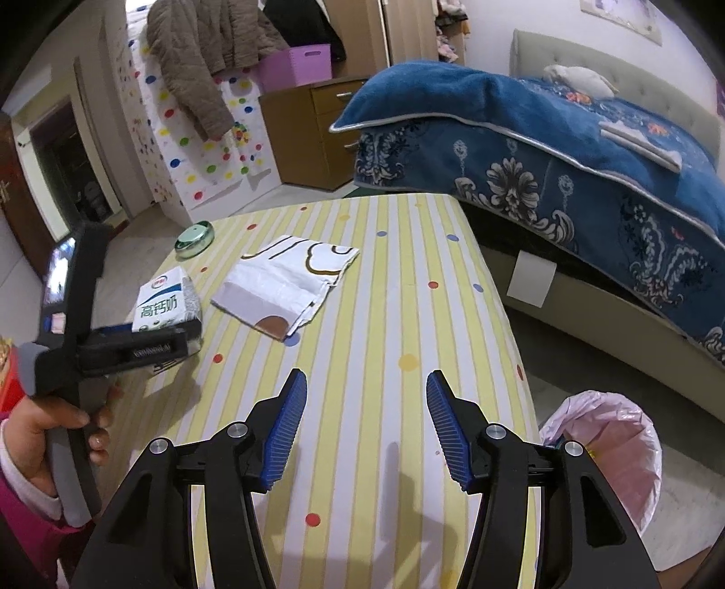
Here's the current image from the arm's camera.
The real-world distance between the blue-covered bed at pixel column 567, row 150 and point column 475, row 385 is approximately 34.6 cm.
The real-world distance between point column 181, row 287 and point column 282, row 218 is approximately 18.6 cm.
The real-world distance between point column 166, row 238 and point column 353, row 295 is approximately 175.1 cm.
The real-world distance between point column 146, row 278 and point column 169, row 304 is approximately 134.8 cm.
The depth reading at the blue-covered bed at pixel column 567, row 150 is 26.3 cm.
